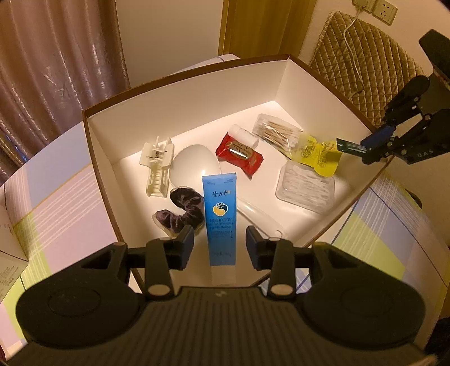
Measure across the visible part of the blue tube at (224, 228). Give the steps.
Actual span: about 3.5 cm
Edge pixels: (206, 228), (235, 228)
Span in the image = 235 - 206 = 29 px
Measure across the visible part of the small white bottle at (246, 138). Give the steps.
Actual span: about 5.1 cm
Edge pixels: (229, 128), (257, 145)
Span in the image = sqrt((257 - 229)^2 + (145 - 128)^2) = 33 px
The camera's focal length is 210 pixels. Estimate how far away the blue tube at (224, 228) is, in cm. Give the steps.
Distance from the camera = focal length * actual span / span in the image = 210 * 3.5 / 29 = 25.3 cm
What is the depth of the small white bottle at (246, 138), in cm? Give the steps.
Distance from the camera = focal length * actual span / span in the image = 210 * 5.1 / 33 = 32.5 cm
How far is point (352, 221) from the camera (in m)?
0.29
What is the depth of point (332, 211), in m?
0.28
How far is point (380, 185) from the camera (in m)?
0.34
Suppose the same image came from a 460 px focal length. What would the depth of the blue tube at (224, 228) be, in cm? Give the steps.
Distance from the camera = focal length * actual span / span in the image = 460 * 3.5 / 29 = 55.5 cm
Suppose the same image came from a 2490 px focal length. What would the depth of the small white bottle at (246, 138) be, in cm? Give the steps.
Distance from the camera = focal length * actual span / span in the image = 2490 * 5.1 / 33 = 384.8 cm
